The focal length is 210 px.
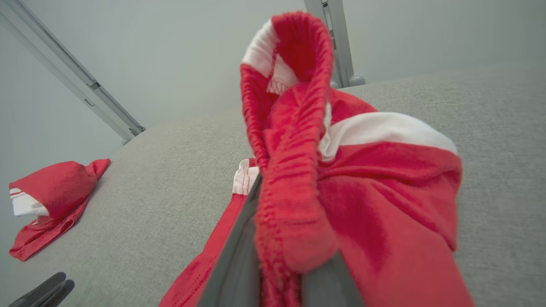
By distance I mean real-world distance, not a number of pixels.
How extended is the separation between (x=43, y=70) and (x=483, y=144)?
1.21 metres

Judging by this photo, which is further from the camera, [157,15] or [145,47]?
[145,47]

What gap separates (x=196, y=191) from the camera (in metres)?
0.25

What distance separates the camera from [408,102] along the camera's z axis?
0.23 m

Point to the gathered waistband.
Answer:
(294, 127)

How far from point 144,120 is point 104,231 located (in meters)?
0.88

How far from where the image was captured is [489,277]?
10.5cm

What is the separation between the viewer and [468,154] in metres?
0.15

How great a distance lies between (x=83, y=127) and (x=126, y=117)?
192 mm

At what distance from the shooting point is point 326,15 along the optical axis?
47.9cm

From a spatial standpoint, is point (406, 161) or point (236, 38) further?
point (236, 38)

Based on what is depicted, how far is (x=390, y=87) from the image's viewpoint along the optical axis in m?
0.27

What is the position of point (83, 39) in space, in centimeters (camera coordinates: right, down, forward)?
(-70.6, -42.4, 75.2)

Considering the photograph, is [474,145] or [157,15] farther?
[157,15]

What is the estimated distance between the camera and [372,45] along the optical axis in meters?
0.49

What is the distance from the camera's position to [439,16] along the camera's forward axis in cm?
40.9

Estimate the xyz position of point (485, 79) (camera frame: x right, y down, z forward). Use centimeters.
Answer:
(22.1, -7.6, 21.0)

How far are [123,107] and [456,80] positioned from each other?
1216 millimetres
